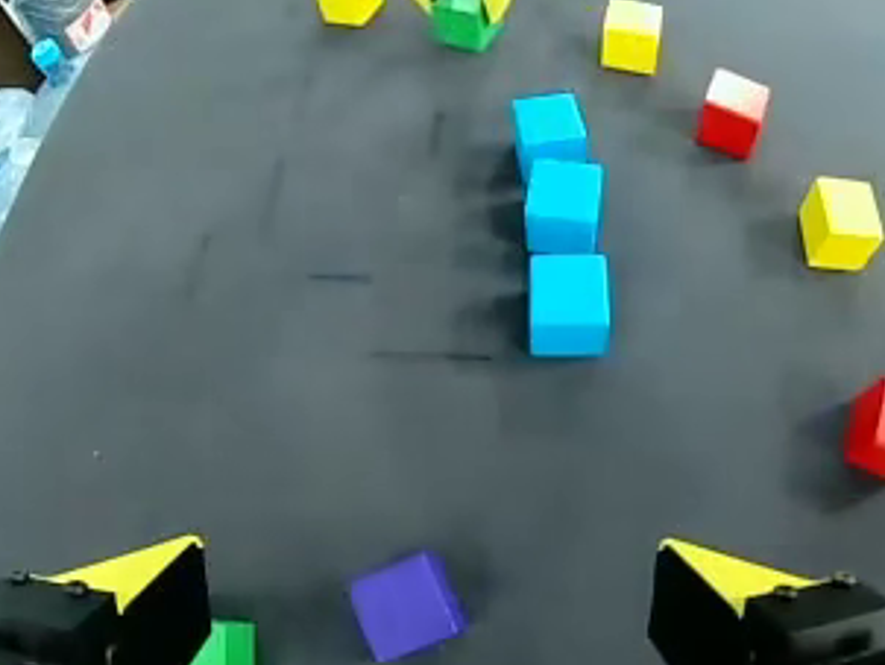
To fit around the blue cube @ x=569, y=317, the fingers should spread 3 cm.
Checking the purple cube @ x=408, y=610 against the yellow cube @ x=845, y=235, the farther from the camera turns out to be the yellow cube.
